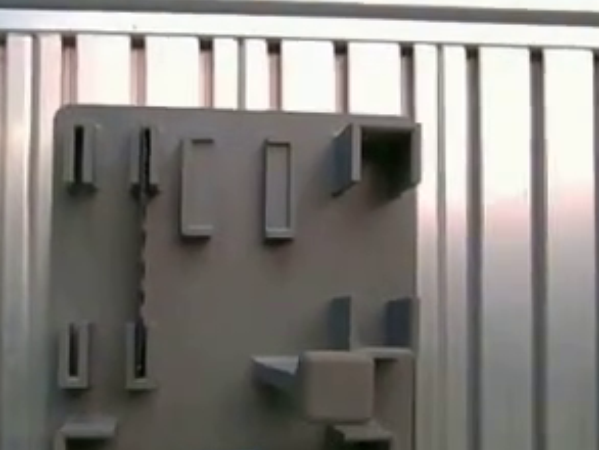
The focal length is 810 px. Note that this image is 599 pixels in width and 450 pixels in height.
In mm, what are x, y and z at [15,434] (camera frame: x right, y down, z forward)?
(-158, 116, 428)

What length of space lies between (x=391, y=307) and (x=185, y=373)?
0.397 ft

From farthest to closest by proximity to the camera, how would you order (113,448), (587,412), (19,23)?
(587,412) > (19,23) > (113,448)

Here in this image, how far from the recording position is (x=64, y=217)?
0.444m

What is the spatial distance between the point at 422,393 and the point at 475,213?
11.1 cm

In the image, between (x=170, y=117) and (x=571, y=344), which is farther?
(x=571, y=344)

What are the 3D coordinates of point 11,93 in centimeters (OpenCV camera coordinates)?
(-16.3, -7.5, 45.3)

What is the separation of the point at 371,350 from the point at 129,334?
0.419 ft

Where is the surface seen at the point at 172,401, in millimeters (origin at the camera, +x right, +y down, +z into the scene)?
(-70, 98, 441)

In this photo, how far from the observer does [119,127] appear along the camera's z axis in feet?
1.495

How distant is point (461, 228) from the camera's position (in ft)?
1.623

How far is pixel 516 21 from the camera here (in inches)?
20.53

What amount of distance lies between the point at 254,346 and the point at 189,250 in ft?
0.214

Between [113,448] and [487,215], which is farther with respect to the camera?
[487,215]

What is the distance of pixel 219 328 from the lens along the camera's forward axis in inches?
17.74

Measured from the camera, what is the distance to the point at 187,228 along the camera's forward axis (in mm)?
444

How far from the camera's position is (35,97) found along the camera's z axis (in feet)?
1.497

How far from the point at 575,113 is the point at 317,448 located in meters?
0.253

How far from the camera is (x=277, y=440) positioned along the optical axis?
1.483 ft

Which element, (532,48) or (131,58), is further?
(532,48)

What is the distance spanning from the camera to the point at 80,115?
0.453 m

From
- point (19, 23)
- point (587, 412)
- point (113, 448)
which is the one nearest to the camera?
point (113, 448)

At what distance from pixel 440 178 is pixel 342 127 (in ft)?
0.219
